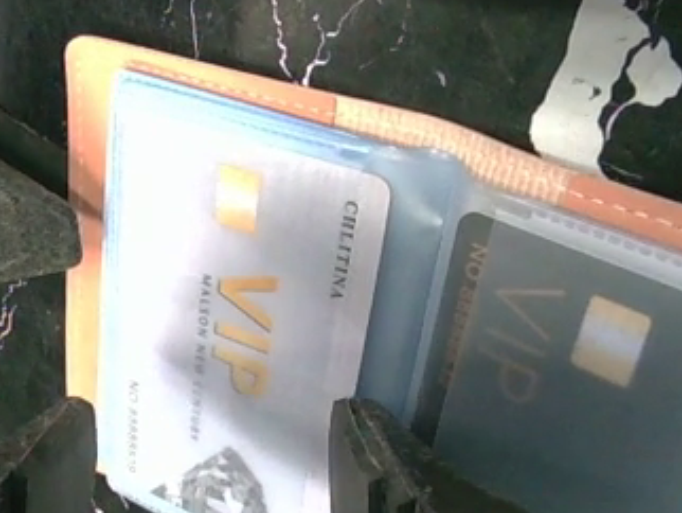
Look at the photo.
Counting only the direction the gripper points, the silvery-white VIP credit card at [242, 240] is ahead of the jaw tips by 21 mm.
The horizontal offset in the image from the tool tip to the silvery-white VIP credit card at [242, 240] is 6 mm to the right.
